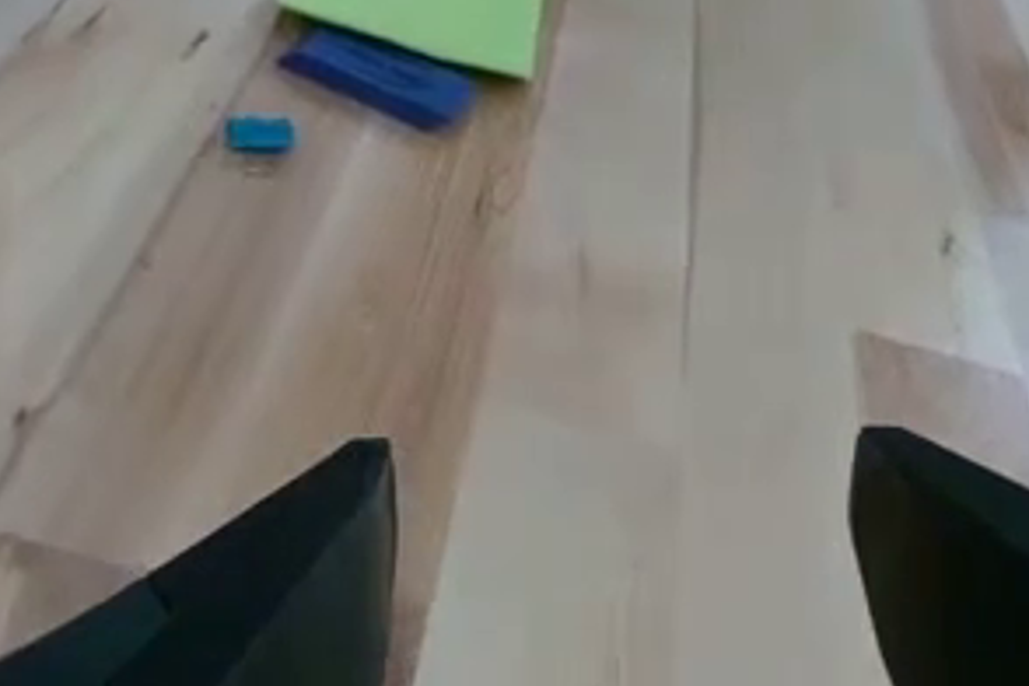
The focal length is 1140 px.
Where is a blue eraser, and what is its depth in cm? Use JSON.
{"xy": [372, 71], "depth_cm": 30.0}
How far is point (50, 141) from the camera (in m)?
0.257
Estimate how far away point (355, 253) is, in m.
0.257
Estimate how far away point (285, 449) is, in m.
0.212
